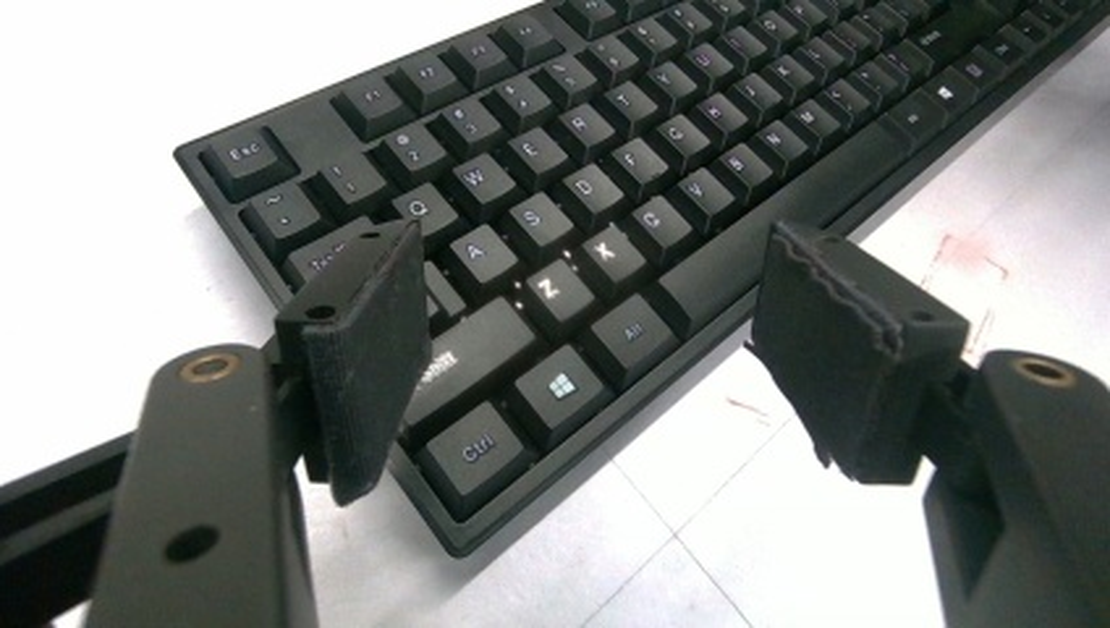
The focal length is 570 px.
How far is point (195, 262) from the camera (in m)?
0.152
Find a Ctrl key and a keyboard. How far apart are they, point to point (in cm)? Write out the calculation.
Ctrl key: pixel (475, 456), depth ≈ 12.2 cm
Keyboard: pixel (598, 139), depth ≈ 16.6 cm
Gap across the image ≈ 8.7 cm
Depth gap = 16.6 - 12.2 = 4.4 cm
Straight-line distance = sqrt(gap across the image^2 + depth gap^2) = sqrt(8.7^2 + 4.4^2) = 9.7 cm
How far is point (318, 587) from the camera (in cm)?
12.1
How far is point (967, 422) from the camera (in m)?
0.064
